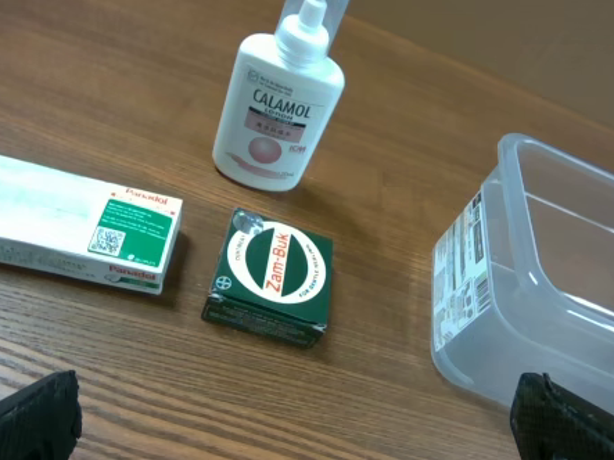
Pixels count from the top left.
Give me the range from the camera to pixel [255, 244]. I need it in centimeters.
24.6 centimeters
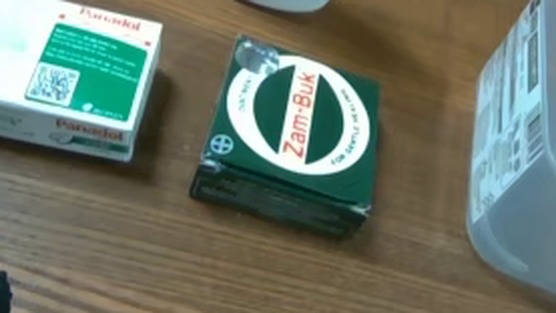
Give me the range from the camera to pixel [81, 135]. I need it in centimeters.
22.5 centimeters
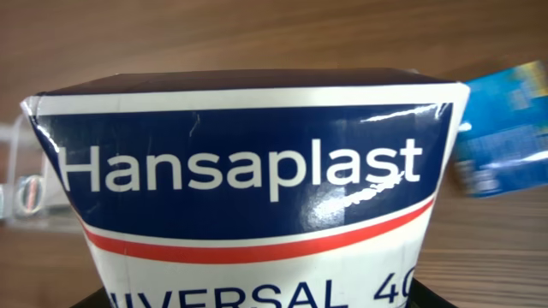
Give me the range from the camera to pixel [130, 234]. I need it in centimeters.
5.4 centimeters
